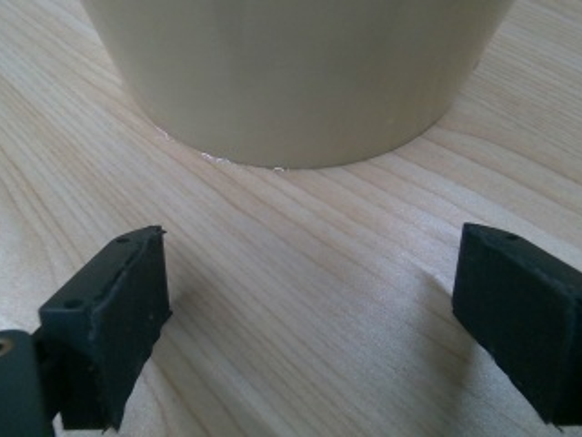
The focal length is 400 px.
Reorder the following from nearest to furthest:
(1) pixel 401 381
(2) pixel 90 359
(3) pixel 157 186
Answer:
(2) pixel 90 359, (1) pixel 401 381, (3) pixel 157 186

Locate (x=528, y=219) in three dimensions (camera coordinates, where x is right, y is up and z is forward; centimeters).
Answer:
(7.0, 0.0, 11.9)

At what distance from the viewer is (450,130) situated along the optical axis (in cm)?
13.5

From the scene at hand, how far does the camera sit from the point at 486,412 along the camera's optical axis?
9.3 centimetres

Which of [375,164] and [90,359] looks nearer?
[90,359]

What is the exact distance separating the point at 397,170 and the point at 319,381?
0.224 feet

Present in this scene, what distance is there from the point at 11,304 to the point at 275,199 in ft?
0.25

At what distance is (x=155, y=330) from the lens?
88 millimetres

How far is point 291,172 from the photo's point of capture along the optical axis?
125 mm

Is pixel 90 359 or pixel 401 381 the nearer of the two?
pixel 90 359

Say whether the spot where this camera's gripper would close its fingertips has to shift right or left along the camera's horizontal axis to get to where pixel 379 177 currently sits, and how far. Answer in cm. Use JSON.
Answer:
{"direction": "right", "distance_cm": 2.3}

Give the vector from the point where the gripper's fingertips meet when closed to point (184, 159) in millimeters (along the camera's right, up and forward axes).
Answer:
(-39, 26, 14)

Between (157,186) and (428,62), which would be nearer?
(428,62)

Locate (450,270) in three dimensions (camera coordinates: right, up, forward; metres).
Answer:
(0.044, -0.014, 0.110)

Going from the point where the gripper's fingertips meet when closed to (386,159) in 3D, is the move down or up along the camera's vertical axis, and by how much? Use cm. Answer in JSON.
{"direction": "up", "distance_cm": 2.6}

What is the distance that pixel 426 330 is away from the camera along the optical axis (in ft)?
0.33

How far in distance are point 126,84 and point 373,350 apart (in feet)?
0.38

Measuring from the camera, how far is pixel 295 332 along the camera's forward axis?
100mm

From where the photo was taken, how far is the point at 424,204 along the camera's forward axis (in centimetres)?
12.0

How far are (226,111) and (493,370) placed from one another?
0.09m

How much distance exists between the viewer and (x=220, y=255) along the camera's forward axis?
0.11 metres

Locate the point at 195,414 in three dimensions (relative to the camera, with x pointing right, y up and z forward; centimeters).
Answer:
(-2.2, -4.5, 9.0)

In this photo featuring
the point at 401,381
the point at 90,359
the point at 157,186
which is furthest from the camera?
the point at 157,186

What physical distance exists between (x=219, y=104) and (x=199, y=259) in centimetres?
4.2

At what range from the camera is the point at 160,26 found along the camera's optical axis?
88 mm

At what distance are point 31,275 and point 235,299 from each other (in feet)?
0.19

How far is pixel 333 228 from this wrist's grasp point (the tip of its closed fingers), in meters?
0.009
